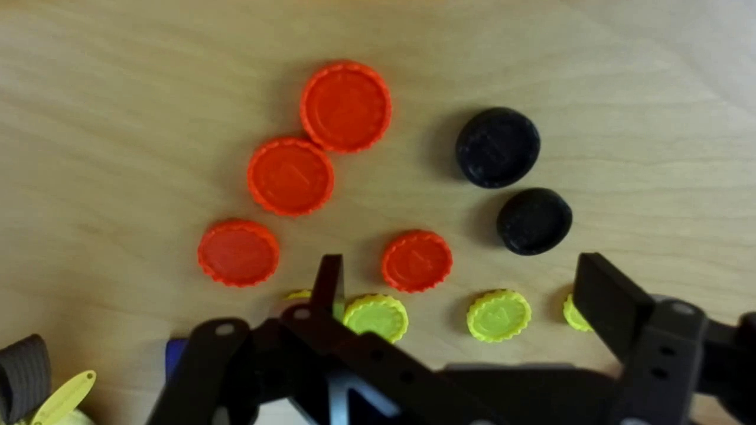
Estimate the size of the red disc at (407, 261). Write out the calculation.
True size ~ 3.2 cm
Opposite edges: (381, 261), (452, 261)
Size in pixels = 452 - 381 = 71 px
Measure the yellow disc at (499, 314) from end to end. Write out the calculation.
True size ~ 3.3 cm
Opposite edges: (467, 326), (529, 305)
Size in pixels = sqrt((529 - 467)**2 + (326 - 305)**2) = 65 px
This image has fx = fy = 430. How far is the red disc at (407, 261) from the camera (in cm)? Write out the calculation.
Distance from the camera = focal length * true size / size in pixels = 430 * 3.2 / 71 = 19.4 cm
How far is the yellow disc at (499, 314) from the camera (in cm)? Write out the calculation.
Distance from the camera = focal length * true size / size in pixels = 430 * 3.3 / 65 = 21.8 cm
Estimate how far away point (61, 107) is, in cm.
14.5
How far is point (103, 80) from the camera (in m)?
0.14
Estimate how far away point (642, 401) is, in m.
0.08
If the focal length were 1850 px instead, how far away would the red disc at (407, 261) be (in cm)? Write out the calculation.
Distance from the camera = focal length * true size / size in pixels = 1850 * 3.2 / 71 = 83.4 cm
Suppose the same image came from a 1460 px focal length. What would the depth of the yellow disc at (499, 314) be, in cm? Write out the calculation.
Distance from the camera = focal length * true size / size in pixels = 1460 * 3.3 / 65 = 74.1 cm
